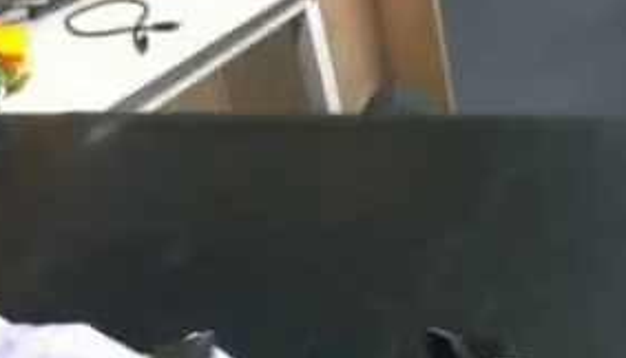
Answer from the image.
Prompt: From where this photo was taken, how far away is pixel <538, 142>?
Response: 19 in

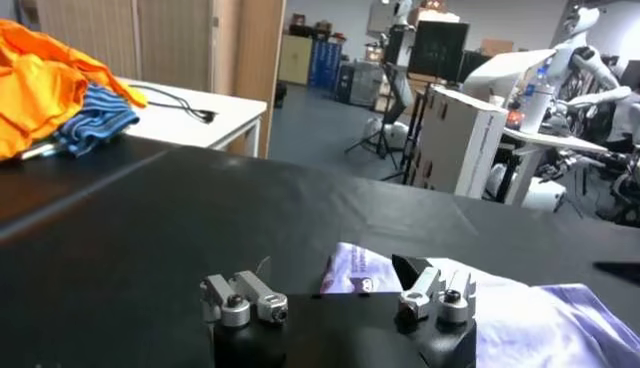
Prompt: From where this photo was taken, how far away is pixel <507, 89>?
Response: 86 in

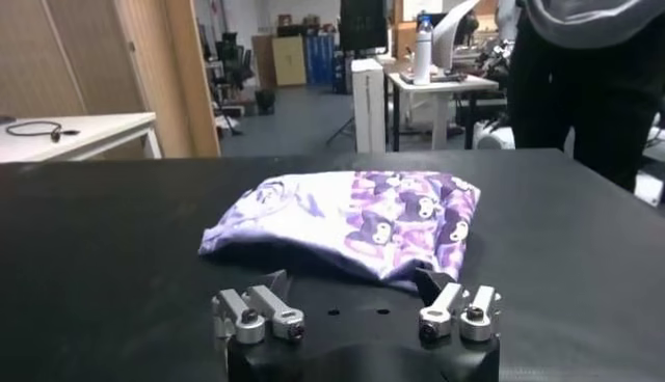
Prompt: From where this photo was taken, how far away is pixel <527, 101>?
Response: 39 in

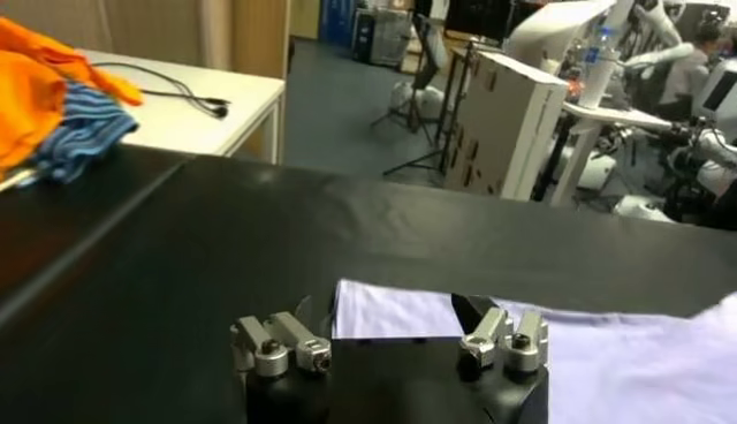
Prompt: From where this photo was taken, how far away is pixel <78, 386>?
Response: 10 in

